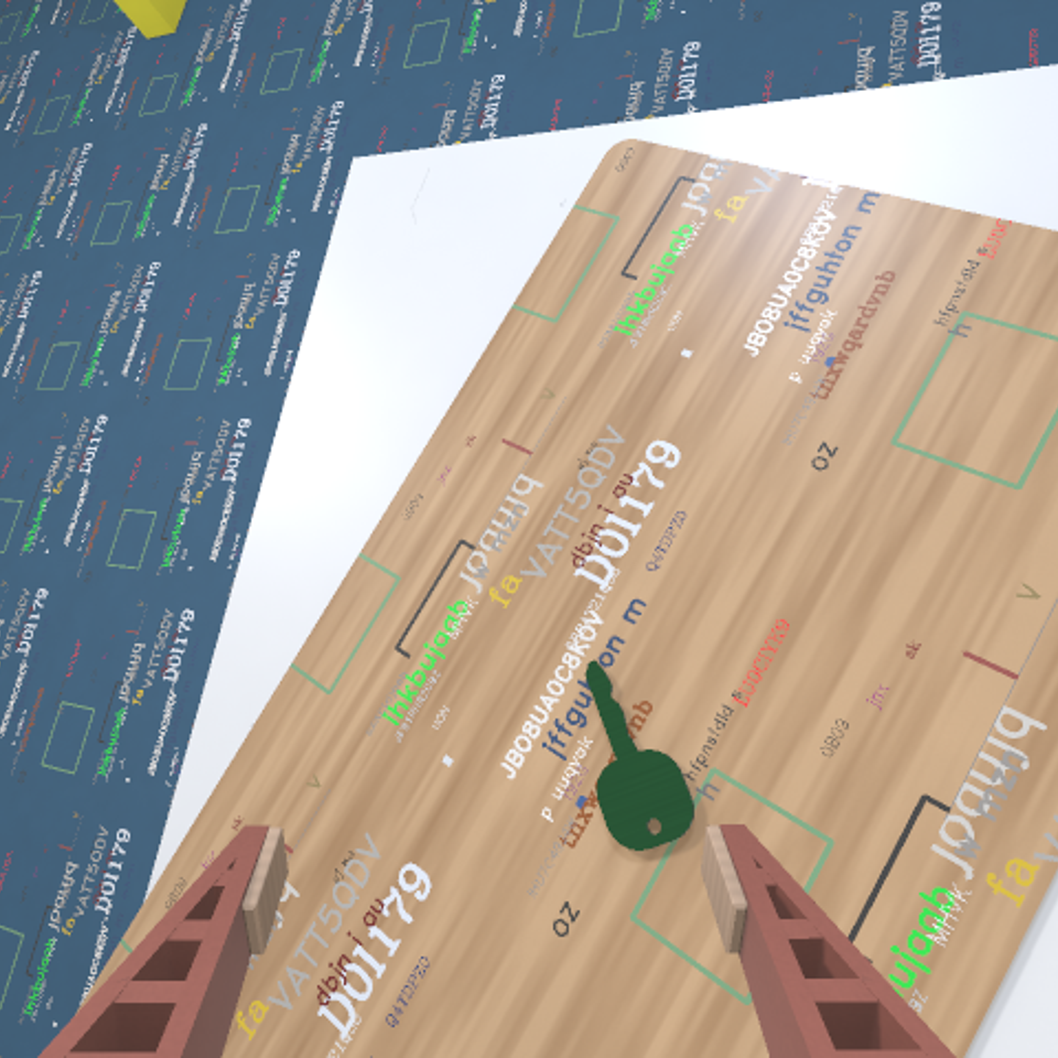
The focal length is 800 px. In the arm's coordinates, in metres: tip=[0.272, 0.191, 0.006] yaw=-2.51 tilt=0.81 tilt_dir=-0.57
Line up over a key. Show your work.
Key: pixel (638, 779)
Going straight down, the gripper lands at: (612, 836)
Offset right in the image ≈ 0.008 m
Offset up in the image ≈ 0.015 m
Image right, in the arm's axes = (cos(yaw), sin(yaw)) = (cos(-2.51), sin(-2.51)) = (-0.807, -0.590)
Image up, in the arm's axes = (-sin(yaw), cos(yaw)) = (0.590, -0.807)
Move = offset right × image right + offset up × image up = 0.008 × (-0.807, -0.590) + 0.015 × (0.590, -0.807) = (0.002, -0.017) m
Target = tip + move = (0.272, 0.191) + (0.002, -0.017) = (0.274, 0.174) m
Length of the move = √(0.002² + (-0.017)²) = 0.017 m
Lined up already (within 0.02 m)? 0.017 < 0.02, so yes
